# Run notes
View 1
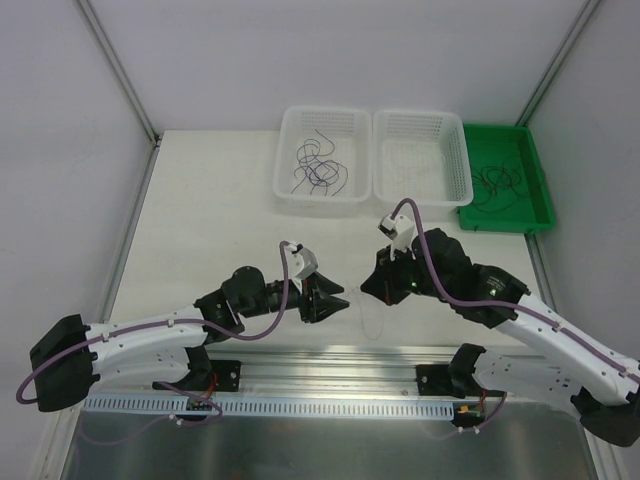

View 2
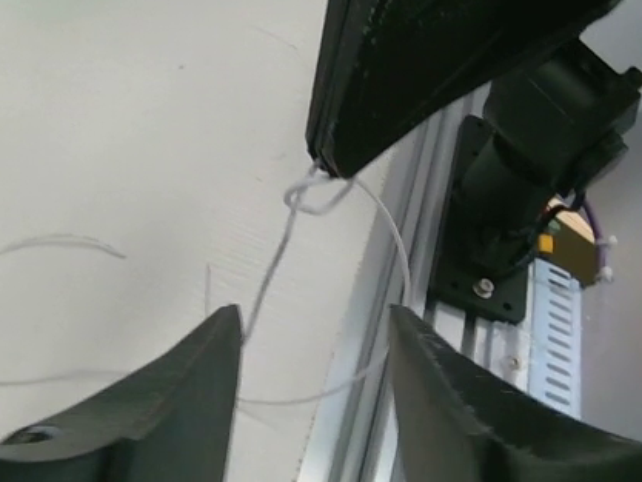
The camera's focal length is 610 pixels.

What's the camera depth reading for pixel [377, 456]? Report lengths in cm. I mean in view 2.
33.8 centimeters
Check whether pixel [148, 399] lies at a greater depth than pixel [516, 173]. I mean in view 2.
nope
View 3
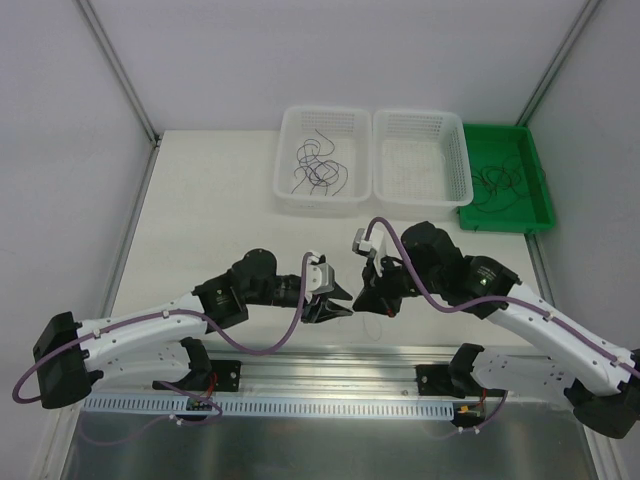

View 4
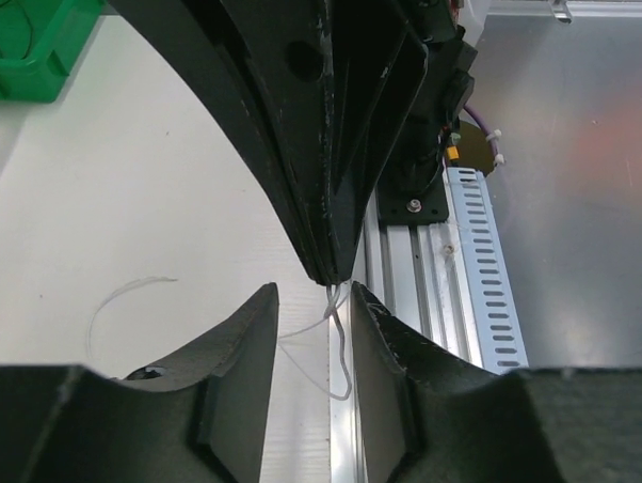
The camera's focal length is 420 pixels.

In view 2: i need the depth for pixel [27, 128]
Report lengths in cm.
39.6 centimeters
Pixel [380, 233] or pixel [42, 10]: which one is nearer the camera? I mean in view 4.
pixel [380, 233]
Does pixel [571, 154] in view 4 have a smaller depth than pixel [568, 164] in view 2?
nope
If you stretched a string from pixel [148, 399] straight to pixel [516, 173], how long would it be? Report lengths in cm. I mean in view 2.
35.4 centimeters
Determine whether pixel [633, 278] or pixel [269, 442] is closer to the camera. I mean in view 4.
pixel [269, 442]
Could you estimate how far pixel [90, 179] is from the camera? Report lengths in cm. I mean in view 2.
38.8 centimeters
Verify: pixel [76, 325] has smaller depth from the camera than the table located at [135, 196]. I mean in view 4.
yep
